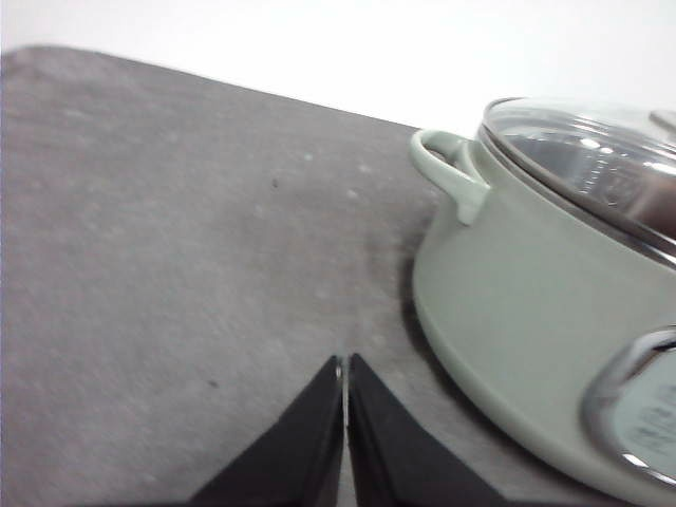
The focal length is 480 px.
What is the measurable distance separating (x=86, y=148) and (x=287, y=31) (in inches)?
13.65

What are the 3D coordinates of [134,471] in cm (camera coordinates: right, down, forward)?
(-9.4, 9.5, 20.8)

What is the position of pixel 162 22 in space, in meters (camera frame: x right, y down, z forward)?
(-0.256, -0.311, 0.650)

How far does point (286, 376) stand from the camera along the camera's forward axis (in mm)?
272

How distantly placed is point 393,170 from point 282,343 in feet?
1.082

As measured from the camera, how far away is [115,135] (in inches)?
18.47

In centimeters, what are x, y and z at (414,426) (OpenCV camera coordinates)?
(1.2, 3.3, 9.1)

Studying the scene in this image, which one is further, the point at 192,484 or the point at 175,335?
the point at 175,335

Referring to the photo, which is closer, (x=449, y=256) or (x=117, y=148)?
(x=449, y=256)

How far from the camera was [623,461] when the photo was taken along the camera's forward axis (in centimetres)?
21.3

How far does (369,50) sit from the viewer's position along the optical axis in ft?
2.234

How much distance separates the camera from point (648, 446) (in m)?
0.203

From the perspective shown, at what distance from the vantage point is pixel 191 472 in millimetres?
214

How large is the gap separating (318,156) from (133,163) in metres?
0.198

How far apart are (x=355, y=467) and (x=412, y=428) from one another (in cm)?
2.8

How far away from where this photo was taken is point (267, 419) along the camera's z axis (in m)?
0.246

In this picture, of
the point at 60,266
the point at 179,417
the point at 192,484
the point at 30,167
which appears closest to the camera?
the point at 192,484

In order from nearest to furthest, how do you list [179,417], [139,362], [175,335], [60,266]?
1. [179,417]
2. [139,362]
3. [175,335]
4. [60,266]

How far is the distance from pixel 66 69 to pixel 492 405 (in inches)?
24.22

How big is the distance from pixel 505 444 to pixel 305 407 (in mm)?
211

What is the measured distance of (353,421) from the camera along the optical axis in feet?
0.344

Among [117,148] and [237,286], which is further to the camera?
[117,148]

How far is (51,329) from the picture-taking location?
260 millimetres
